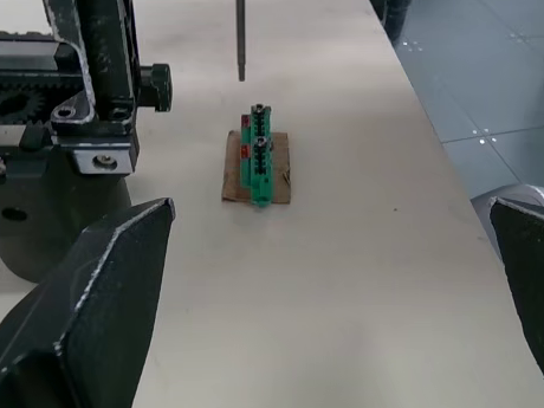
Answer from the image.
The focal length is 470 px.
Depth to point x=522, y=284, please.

8.5 centimetres

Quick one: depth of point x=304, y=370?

15.2 centimetres

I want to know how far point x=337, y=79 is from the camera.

24.6 centimetres

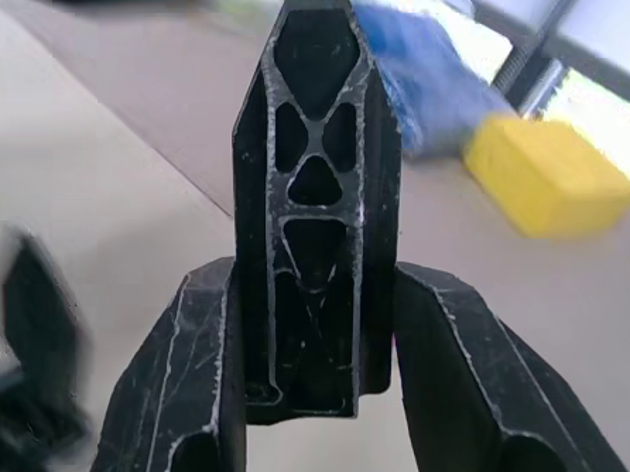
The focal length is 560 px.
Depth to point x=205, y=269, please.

8.4 centimetres

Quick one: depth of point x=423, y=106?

42.6 centimetres

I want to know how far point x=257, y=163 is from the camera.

8.2 centimetres

